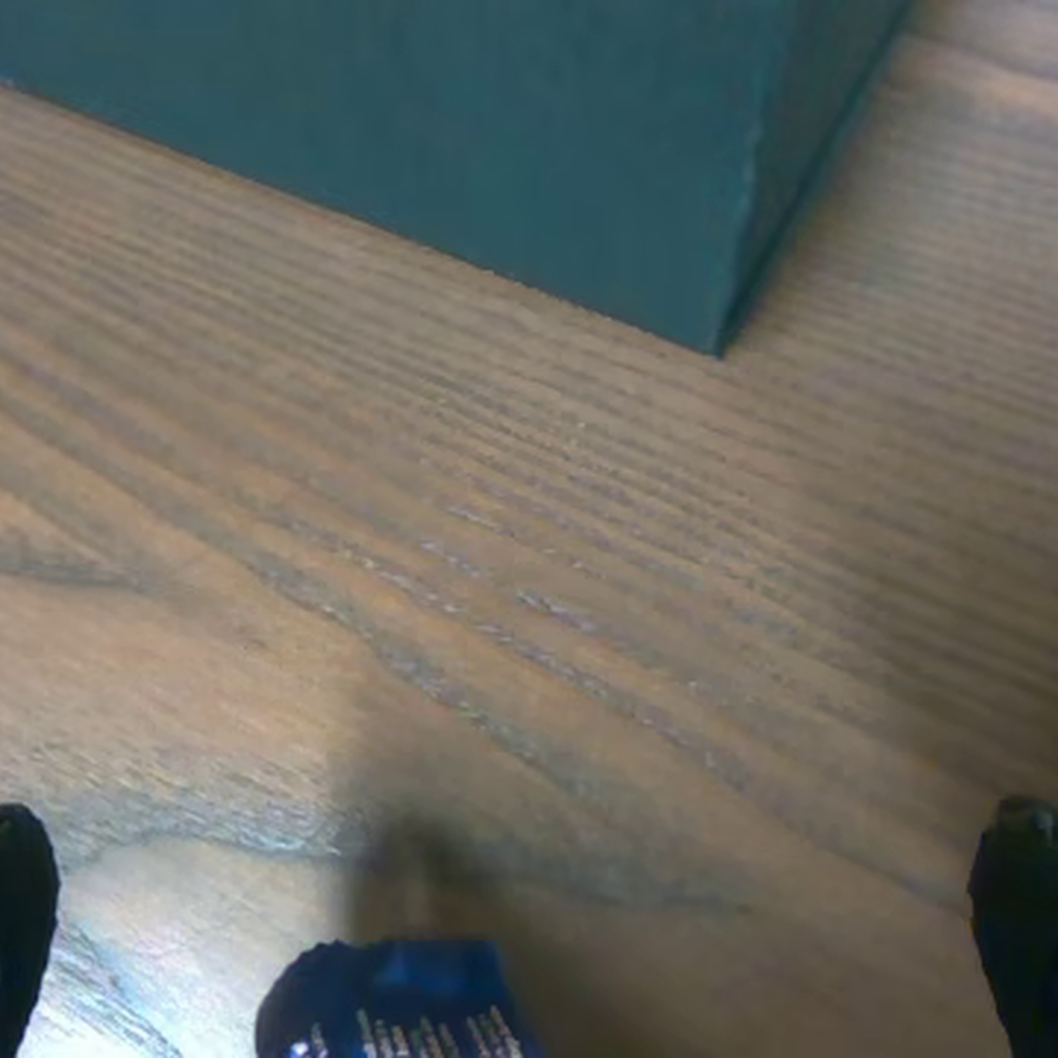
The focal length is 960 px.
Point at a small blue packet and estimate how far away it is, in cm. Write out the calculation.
Location: (401, 997)
Edge pixels: (265, 999), (509, 999)
Apparent span = 509 − 265 = 244 px
Physical span ≈ 3.1 cm
Depth = focal length × physical span / apparent span = 960 × 3.1 / 244 = 12.2 cm
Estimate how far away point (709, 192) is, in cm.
15.0
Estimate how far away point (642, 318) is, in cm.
18.5
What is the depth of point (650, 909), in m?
0.14
